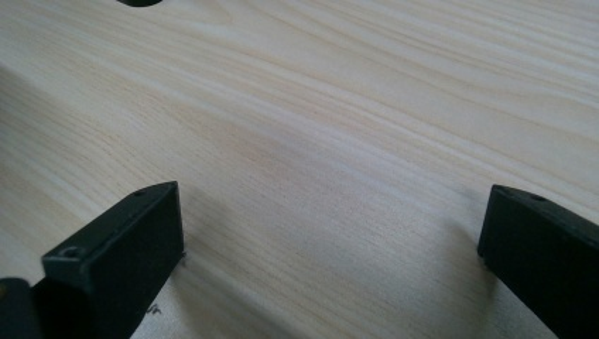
### Distance of the spot at column 233, row 92 from the lens? No need to be exact.
about 13 centimeters

### the spot at column 84, row 233 or the spot at column 174, row 71 nearer to camera
the spot at column 84, row 233

### What's the distance from my viewpoint to the spot at column 533, row 84? No need to be exact.
about 13 centimeters

